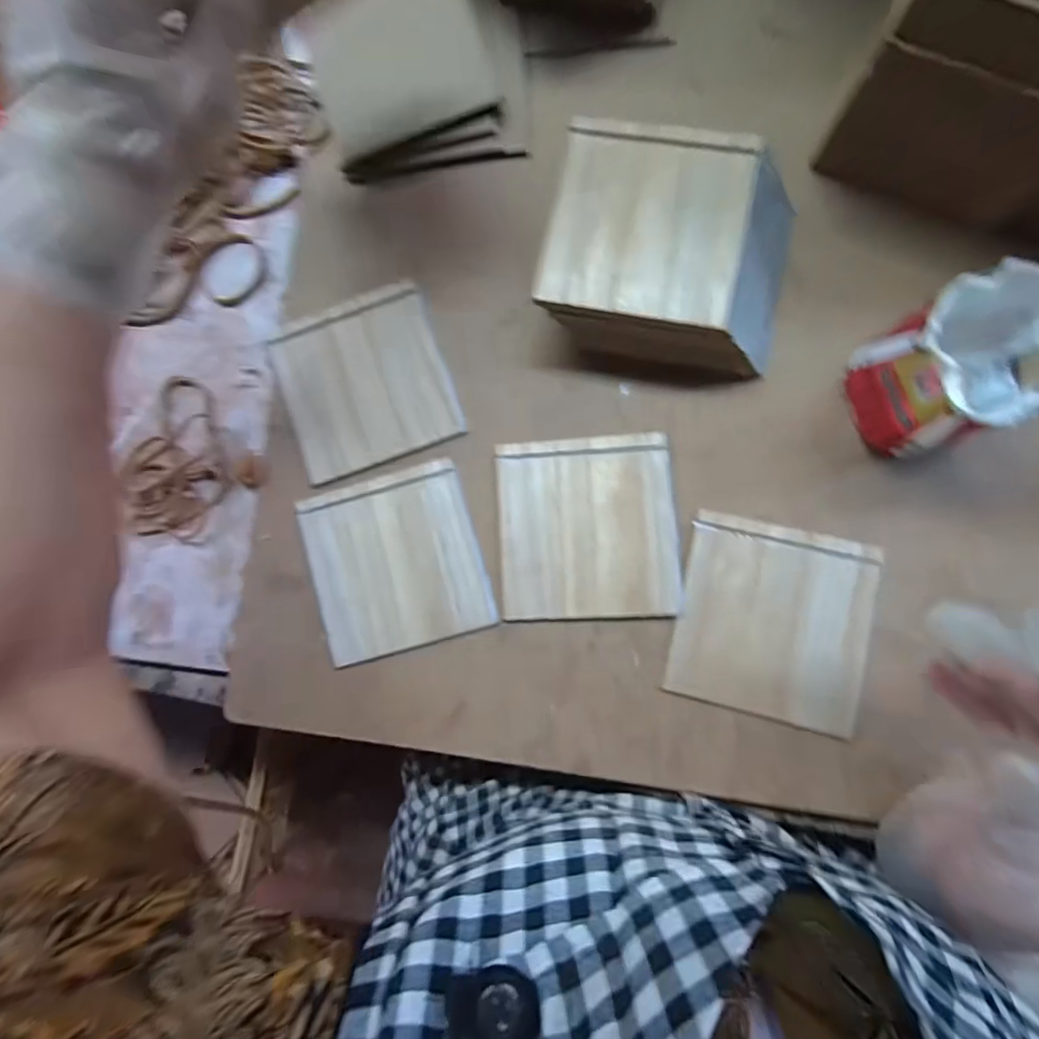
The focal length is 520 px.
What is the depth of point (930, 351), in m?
0.235
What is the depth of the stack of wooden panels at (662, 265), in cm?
30.4
